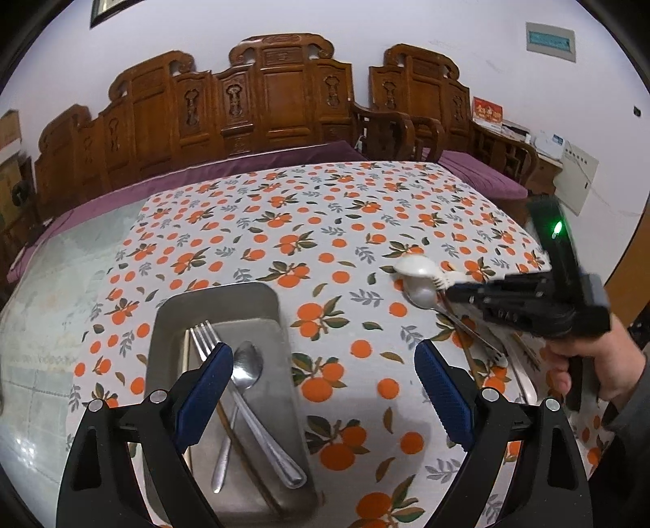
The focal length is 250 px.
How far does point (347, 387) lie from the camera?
210mm

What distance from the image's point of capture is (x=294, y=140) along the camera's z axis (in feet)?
3.594

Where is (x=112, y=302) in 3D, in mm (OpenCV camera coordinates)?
(-316, 39, 270)

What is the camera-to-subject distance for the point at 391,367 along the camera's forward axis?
0.731ft

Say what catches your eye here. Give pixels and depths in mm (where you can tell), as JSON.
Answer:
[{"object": "white spoon", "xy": [410, 266], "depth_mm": 279}, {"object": "metal fork", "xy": [203, 336], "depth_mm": 240}, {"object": "metal spoon", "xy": [248, 364], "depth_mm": 214}, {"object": "metal tray", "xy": [219, 295], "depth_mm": 228}, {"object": "bare glass strip", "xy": [60, 285]}, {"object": "orange-print cloth", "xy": [325, 219], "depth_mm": 409}]

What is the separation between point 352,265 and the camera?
32.7cm

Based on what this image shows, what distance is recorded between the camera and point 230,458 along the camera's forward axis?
155 millimetres

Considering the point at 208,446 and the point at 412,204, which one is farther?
the point at 412,204

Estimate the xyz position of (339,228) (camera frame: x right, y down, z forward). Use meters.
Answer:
(0.024, -0.077, 0.391)

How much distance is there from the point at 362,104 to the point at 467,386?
56.34 inches

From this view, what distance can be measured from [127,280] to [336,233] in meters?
0.344

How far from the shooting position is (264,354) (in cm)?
23.1

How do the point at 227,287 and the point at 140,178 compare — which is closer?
the point at 227,287

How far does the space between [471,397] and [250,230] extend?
1.218 feet

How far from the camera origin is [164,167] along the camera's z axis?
99.1 cm

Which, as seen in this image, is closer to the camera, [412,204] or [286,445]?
[286,445]

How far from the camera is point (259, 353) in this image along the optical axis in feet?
0.759

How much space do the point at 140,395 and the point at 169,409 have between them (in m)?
0.199
